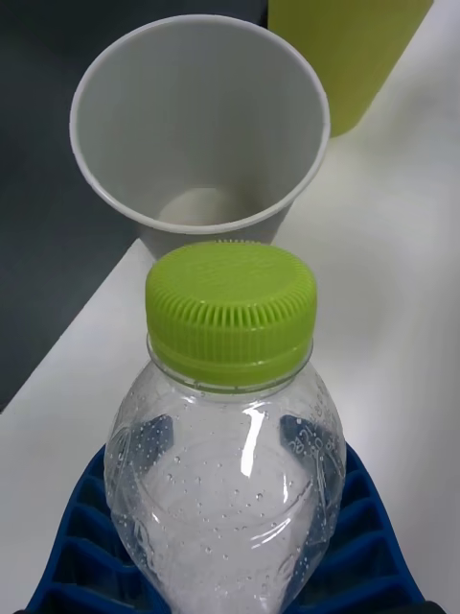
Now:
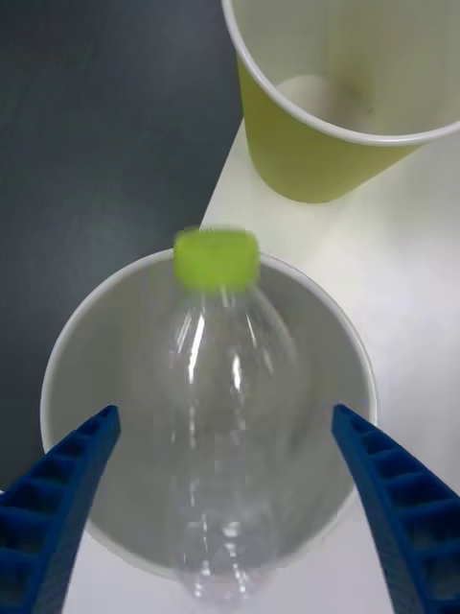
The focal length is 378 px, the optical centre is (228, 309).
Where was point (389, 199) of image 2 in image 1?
[370, 146]
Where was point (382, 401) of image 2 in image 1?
[346, 299]
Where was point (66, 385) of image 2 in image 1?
[97, 95]
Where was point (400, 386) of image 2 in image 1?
[363, 289]
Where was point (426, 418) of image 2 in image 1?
[384, 322]
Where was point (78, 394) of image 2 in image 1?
[100, 119]
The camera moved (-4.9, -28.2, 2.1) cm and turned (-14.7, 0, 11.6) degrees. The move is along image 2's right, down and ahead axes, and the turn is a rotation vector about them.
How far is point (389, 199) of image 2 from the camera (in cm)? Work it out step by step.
Match in image 1: (370, 146)
Lens distortion: small
Without the rotation = (370, 146) rotated by (14.7, 0, -11.6) degrees = (342, -18)
Disparity in y = -18 - 199 = -217 px
Pixels from centre = -18 - 309 = -327 px
Depth = (focal length * move down - pixels from centre * move ahead) / disparity = (378 * (-28.2) - (-327) * 2.1) / (-217) = (-10659.6 - (-686.7)) / (-217) = -9972.9 / (-217) = 46.0 cm
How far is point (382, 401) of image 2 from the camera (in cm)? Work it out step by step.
Match in image 1: (346, 299)
Lens distortion: small
Without the rotation = (346, 299) rotated by (14.7, 0, -11.6) degrees = (337, 174)
Disparity in y = 174 - 401 = -227 px
Pixels from centre = 174 - 309 = -135 px
Depth = (focal length * move down - pixels from centre * move ahead) / disparity = (378 * (-28.2) - (-135) * 2.1) / (-227) = (-10659.6 - (-283.5)) / (-227) = -10376.1 / (-227) = 45.7 cm
